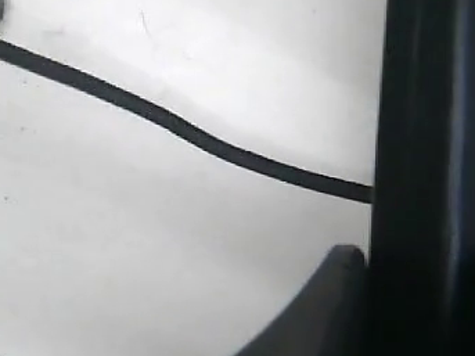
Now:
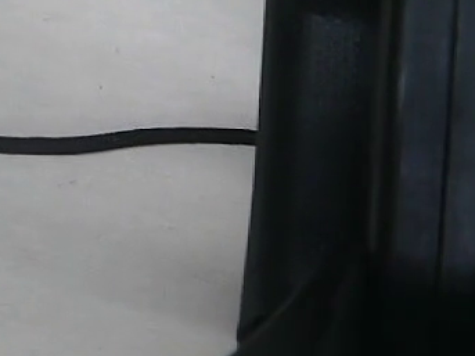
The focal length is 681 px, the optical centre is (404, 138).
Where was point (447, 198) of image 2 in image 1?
moved
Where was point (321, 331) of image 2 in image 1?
on the gripper
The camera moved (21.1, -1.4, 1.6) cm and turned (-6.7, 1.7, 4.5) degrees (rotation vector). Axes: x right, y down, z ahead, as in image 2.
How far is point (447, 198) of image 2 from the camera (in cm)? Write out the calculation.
Same point in image 1: it moved, so can't triangulate
Depth ~ 10.9 cm
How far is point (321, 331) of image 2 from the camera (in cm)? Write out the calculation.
Same point in image 1: it moves with the camera, so can't triangulate
Depth ~ 8.6 cm
